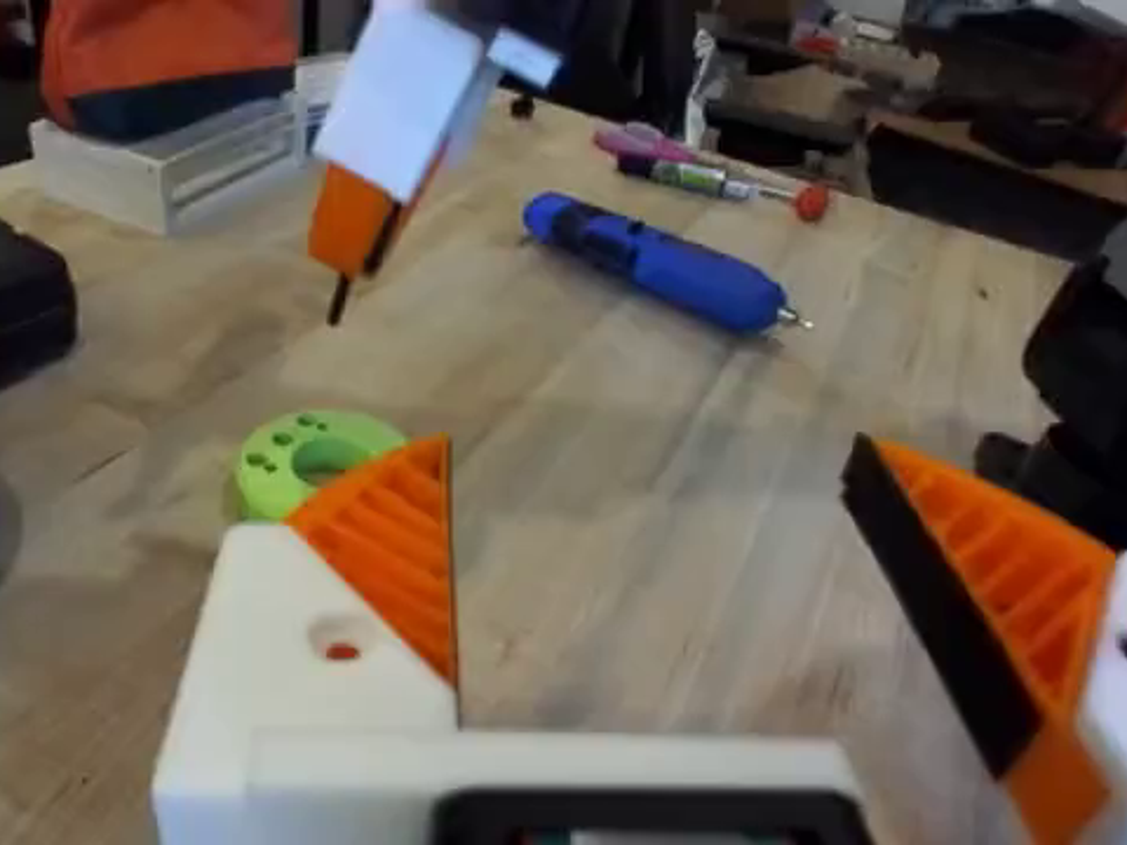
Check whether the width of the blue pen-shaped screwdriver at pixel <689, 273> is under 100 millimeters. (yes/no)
yes
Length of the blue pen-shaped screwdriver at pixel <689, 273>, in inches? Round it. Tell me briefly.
The overall length of the blue pen-shaped screwdriver at pixel <689, 273> works out to 9 inches.
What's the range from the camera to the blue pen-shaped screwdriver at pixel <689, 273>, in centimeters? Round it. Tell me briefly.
The depth of the blue pen-shaped screwdriver at pixel <689, 273> is 59 centimeters.
